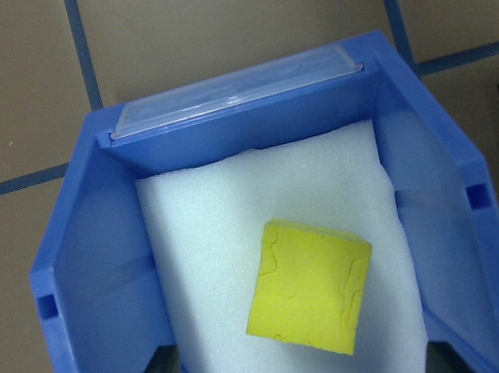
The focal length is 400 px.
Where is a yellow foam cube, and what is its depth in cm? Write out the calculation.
Location: (307, 299)
Edge pixels: (258, 277), (361, 295)
Apparent size = √((361 − 258)² + (295 − 277)²) = 105 px
True size ≈ 5.5 cm
Distance from the camera = focal length × true size / apparent size = 400 × 5.5 / 105 = 21.0 cm
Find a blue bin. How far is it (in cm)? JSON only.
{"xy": [96, 291], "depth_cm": 20.7}
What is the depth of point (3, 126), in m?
0.32
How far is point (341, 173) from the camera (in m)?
0.27
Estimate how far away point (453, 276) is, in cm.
20.0
